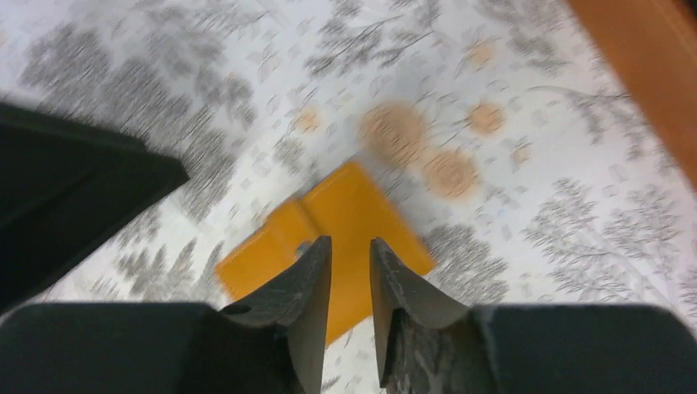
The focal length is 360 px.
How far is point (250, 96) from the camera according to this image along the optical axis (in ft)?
0.705

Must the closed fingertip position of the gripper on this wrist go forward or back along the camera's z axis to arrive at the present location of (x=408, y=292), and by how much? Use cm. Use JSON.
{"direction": "back", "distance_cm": 6.4}

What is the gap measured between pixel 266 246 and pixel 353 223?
1.96 inches

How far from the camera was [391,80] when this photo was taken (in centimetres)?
21.0

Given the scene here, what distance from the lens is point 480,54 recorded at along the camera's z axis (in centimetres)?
20.7

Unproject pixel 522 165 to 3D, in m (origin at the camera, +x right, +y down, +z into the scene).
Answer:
(0.100, -0.021, 0.208)

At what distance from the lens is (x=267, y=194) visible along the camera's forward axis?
0.216 metres

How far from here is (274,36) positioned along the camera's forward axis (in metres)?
0.213

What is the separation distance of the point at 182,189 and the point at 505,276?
203 mm

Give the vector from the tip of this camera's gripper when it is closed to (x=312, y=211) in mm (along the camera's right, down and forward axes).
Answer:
(-21, -13, 48)

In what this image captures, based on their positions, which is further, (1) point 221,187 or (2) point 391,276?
(1) point 221,187

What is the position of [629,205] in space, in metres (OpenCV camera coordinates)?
(0.162, 0.003, 0.205)

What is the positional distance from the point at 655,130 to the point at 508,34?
100 mm

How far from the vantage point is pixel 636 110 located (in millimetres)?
203

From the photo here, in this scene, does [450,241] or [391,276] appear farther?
[450,241]

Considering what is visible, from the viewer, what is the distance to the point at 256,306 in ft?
0.248

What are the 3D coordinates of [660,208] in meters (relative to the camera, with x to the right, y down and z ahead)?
(0.179, 0.004, 0.204)

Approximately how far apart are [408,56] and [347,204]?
0.095m

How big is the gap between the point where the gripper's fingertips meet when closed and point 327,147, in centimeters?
8.3

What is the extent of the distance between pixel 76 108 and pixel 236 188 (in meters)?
0.114

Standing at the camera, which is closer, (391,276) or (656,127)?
(391,276)

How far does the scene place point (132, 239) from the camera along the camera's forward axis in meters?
0.222

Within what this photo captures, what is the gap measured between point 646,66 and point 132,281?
0.318 meters

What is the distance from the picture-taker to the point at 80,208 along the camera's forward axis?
0.401 ft

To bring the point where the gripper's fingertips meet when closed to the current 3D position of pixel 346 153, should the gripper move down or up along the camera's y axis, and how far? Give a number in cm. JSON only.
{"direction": "up", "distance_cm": 4.7}
